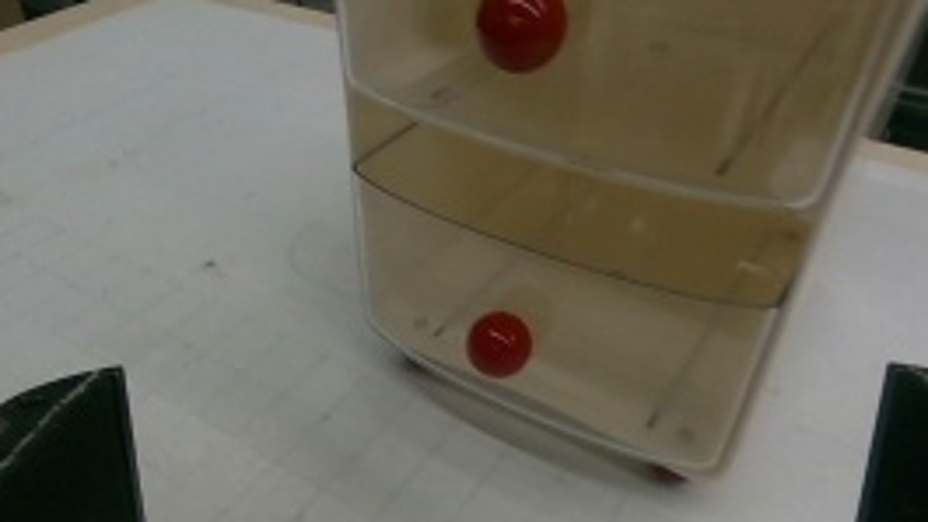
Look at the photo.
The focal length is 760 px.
Q: Planning a pinch grasp on the smaller red knob located at (502, 345): how wide is it, in millimetres?
A: 16
Q: Camera distance of the smaller red knob located at (502, 345), in millimetres?
A: 195
